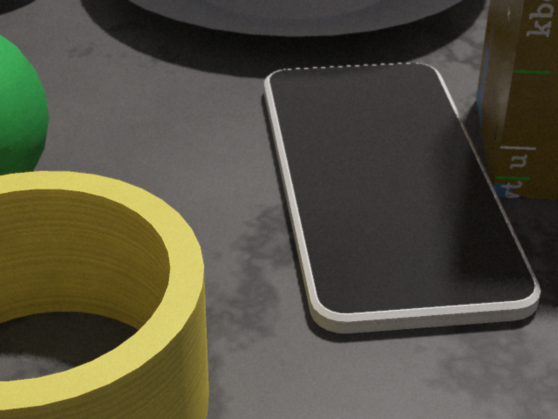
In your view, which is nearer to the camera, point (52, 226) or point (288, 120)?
point (52, 226)

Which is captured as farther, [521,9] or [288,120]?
[288,120]

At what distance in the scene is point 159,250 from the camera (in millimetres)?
301

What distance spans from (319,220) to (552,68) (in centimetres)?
9.2

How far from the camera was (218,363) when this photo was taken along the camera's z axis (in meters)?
0.33

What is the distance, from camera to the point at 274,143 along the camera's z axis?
41.9 cm

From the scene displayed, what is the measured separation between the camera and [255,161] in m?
0.41

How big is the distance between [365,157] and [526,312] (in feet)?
0.30

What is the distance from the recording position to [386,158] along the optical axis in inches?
15.64

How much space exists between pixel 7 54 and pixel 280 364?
13.6 centimetres

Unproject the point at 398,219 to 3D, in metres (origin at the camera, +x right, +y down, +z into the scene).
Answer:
(0.041, 0.003, 0.368)

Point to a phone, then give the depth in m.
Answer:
(391,202), 0.376 m

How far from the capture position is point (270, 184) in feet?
1.30

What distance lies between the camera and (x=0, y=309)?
33.5cm

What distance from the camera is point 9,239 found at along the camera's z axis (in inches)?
12.65

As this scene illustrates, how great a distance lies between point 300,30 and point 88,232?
17.1 centimetres

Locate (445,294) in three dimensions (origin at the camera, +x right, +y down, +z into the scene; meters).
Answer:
(0.052, 0.027, 0.338)

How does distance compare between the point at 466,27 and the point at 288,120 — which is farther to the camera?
the point at 466,27
